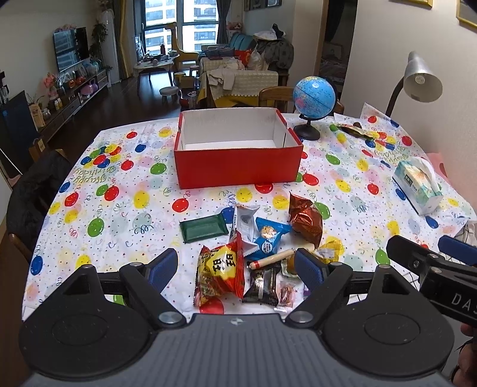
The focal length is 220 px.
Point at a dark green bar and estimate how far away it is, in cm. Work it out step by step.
Pixel: (202, 228)
Opposite edges: (182, 233), (225, 223)
Size in the image = sqrt((225 - 182)^2 + (233 - 223)^2) = 44 px
Physical size: about 8.6 cm
Depth = focal length * physical size / size in the image = 220 * 8.6 / 44 = 43.0 cm
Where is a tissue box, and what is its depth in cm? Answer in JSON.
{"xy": [417, 185], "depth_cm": 45.7}
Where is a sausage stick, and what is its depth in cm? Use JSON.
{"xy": [276, 259], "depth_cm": 35.1}
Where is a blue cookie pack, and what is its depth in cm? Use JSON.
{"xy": [267, 238], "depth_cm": 37.3}
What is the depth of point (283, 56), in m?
1.861
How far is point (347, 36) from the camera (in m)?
3.598
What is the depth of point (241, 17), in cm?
345.9
